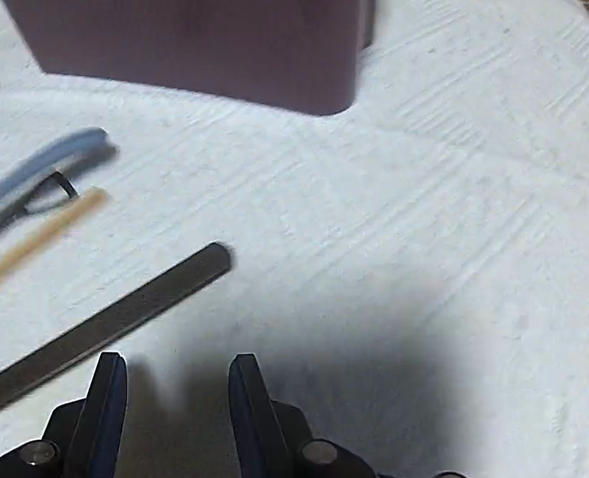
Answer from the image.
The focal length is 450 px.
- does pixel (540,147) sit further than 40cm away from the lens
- No.
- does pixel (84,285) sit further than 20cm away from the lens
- No.
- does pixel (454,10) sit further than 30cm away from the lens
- No.
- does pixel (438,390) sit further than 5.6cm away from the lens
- Yes.
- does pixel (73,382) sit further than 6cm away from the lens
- Yes.
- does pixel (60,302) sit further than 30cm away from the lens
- No.
